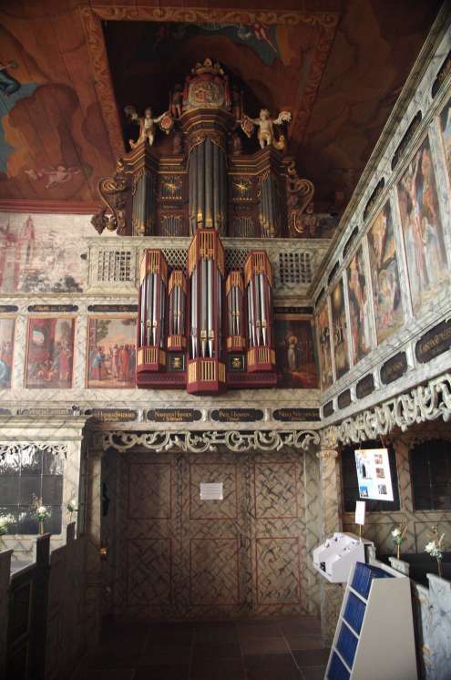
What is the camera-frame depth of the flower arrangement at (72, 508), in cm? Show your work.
Opposite edges: (72, 498), (76, 522)
Actual size parallel to the image plane ≈ 38.7 cm
Apparent size = √((76 - 72)² + (522 - 498)²) = 24 px
Focal length ≈ 530 px
Depth = focal length × actual size / apparent size = 530 × 38.7 / 24 = 854.6 cm
